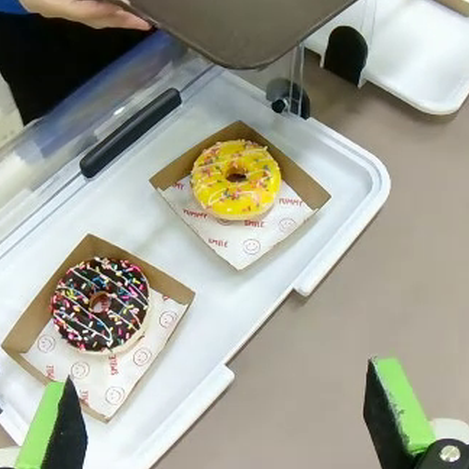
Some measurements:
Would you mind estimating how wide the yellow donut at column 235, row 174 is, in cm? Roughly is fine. Somewhere near 9 centimetres.
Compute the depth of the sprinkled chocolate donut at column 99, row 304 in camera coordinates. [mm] About 466 millimetres.
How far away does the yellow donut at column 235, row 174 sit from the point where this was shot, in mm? It's about 546 millimetres away.
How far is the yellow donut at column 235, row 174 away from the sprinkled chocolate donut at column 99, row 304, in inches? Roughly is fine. I get 8 inches.
